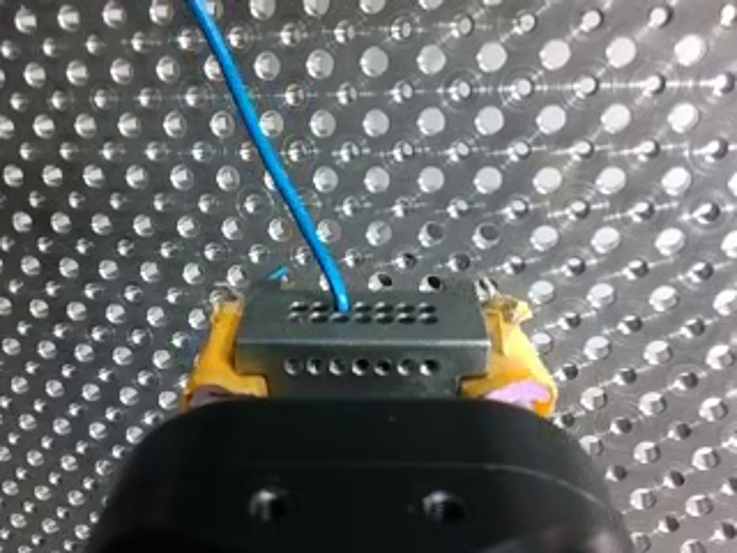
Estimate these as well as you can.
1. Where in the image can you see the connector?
(360, 339)
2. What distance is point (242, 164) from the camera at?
Point (242, 164) sits about 10.4 inches away.
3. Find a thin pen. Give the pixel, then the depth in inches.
I can't find the thin pen in this picture.
